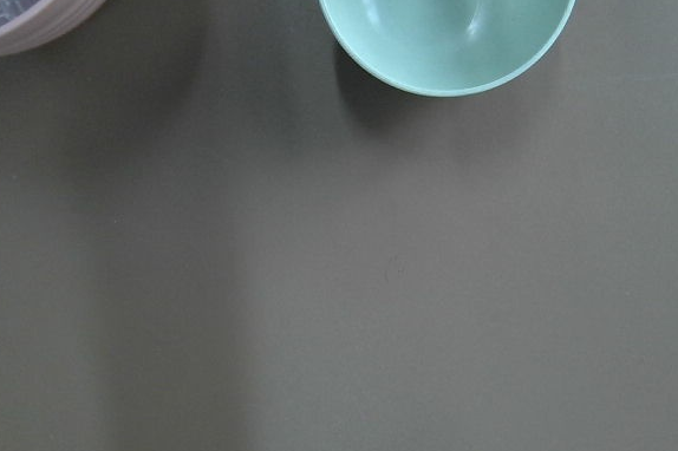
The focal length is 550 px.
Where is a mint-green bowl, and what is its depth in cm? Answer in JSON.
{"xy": [443, 17], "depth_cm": 32.8}
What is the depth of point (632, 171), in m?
0.343
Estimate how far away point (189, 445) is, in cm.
34.8
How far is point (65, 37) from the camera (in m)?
0.330
